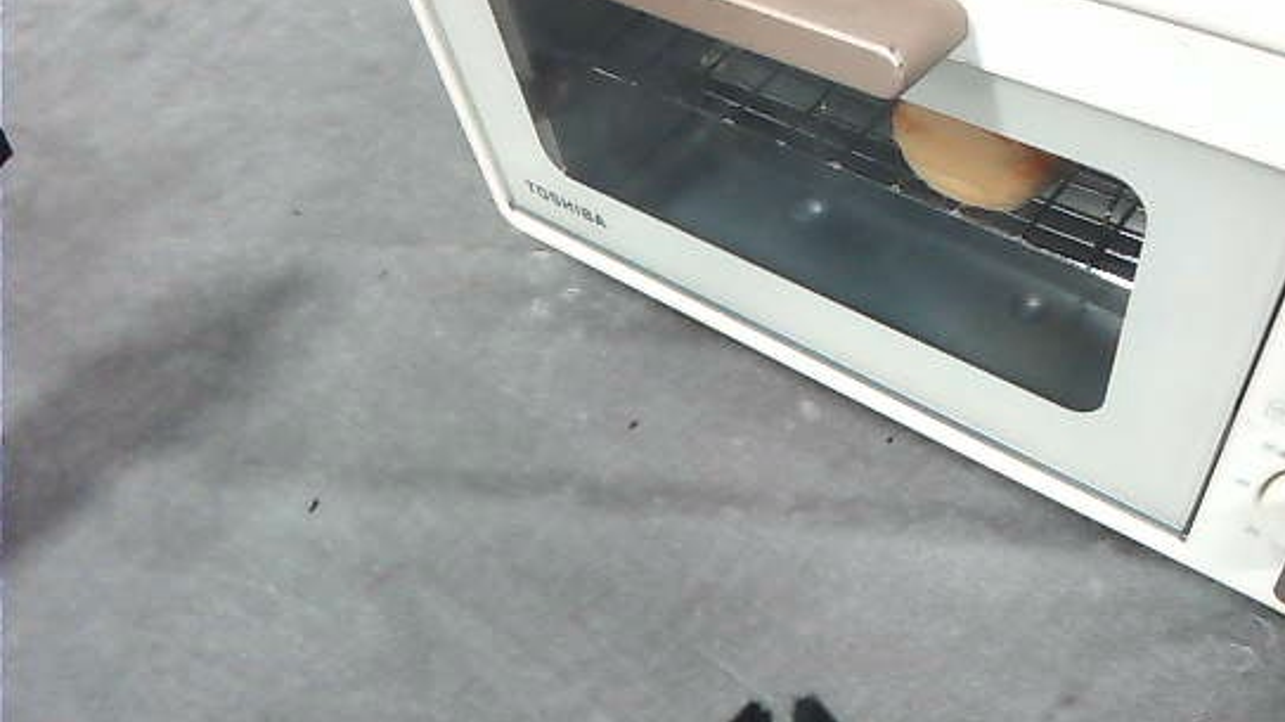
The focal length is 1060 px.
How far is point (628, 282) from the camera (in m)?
0.424
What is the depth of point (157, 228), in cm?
50.6
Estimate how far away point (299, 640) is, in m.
0.377
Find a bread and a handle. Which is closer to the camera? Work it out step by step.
Bread: pixel (990, 157), depth ≈ 31.0 cm
Handle: pixel (864, 34), depth ≈ 22.8 cm
Depths: 22.8 < 31.0
Closer: handle
